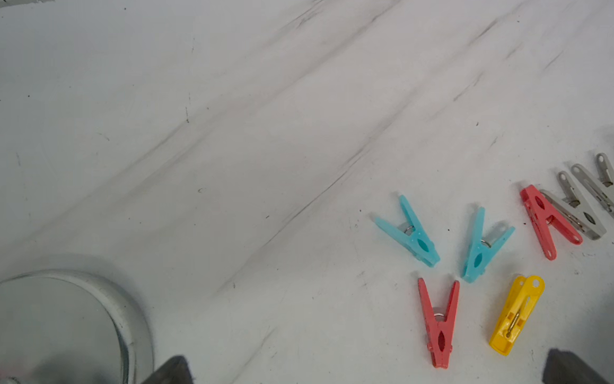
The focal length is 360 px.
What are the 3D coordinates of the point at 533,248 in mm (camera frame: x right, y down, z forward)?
(179, 42, 261)

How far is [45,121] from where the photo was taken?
337 mm

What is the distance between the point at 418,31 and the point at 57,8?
1.170 feet

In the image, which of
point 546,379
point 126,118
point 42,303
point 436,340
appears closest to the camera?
point 546,379

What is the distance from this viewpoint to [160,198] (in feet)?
1.00

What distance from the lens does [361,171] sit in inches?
11.61

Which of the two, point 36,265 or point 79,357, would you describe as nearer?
point 79,357

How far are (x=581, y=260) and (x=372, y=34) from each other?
263 millimetres

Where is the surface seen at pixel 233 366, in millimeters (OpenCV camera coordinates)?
(-46, 109, 259)

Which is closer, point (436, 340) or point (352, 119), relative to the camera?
point (436, 340)

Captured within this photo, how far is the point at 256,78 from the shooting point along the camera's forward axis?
0.34 metres

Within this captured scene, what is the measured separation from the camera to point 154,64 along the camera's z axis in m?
0.35

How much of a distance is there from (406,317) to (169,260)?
0.584 ft

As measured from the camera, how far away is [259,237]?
0.29m

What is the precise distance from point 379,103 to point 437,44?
0.293ft

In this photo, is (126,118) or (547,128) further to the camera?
(126,118)

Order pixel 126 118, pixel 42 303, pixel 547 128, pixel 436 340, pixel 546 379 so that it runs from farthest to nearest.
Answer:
pixel 126 118 → pixel 547 128 → pixel 42 303 → pixel 436 340 → pixel 546 379

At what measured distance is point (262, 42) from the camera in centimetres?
34.9

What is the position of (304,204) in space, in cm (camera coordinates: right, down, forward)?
(0.1, 0.9, 29.1)

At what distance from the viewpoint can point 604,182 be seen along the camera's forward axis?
0.876 feet

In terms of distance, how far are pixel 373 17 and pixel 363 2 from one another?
21 millimetres

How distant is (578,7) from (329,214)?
0.34 meters

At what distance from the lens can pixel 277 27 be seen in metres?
0.35
